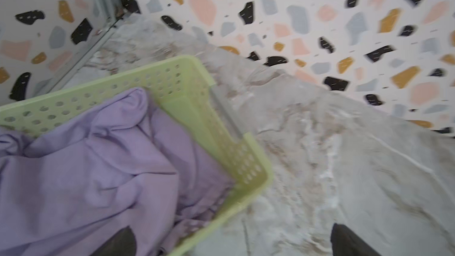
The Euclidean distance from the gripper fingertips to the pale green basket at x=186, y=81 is 275 millimetres.
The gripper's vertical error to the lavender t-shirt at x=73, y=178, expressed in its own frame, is 72 millimetres down.
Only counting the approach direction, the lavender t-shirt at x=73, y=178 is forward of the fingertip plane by 126 millimetres.
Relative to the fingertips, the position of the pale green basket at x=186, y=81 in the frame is higher.
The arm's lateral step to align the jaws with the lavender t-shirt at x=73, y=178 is 185 millimetres to the left.
